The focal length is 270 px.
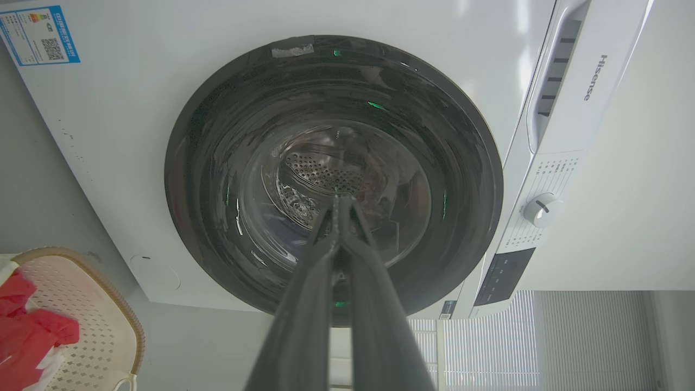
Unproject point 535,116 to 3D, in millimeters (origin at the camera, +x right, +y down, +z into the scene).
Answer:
(255, -95, 353)

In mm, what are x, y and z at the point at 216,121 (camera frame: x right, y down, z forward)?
(-164, -82, 331)

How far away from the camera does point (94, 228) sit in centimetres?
49.2

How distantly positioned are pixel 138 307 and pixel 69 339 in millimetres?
182

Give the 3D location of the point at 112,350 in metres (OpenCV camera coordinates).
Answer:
(-0.408, 0.286, 0.434)

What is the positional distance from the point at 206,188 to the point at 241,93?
0.161 m

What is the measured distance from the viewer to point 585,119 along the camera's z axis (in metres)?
0.363

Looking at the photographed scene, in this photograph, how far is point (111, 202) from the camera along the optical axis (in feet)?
1.534

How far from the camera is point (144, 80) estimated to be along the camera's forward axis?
34.8 cm

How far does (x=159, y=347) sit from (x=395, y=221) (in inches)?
27.09

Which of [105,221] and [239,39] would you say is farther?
[105,221]

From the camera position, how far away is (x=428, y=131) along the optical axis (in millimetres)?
330

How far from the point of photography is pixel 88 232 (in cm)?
47.9

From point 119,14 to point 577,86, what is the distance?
59.4 centimetres

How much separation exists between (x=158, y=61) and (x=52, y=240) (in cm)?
36.7

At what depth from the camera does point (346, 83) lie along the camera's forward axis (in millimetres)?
304

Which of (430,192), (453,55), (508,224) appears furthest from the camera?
(508,224)

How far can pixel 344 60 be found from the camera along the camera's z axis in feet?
0.955

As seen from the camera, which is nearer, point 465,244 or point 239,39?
point 239,39

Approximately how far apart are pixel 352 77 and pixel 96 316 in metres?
0.544

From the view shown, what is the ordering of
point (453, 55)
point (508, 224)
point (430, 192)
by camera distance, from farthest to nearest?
1. point (508, 224)
2. point (430, 192)
3. point (453, 55)

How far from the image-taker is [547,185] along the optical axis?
430mm
